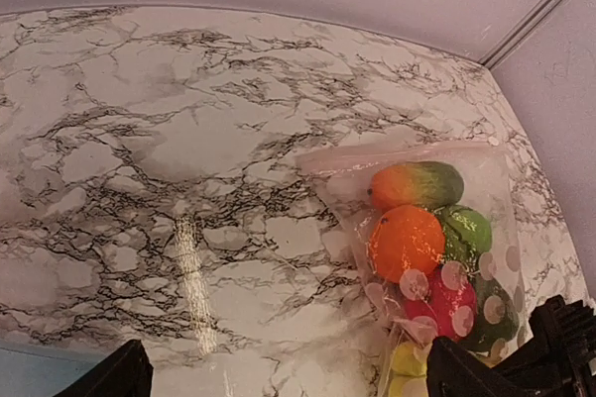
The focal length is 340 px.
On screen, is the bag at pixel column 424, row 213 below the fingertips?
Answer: no
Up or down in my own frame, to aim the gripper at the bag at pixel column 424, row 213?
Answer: down
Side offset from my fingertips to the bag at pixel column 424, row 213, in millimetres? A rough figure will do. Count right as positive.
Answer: 124
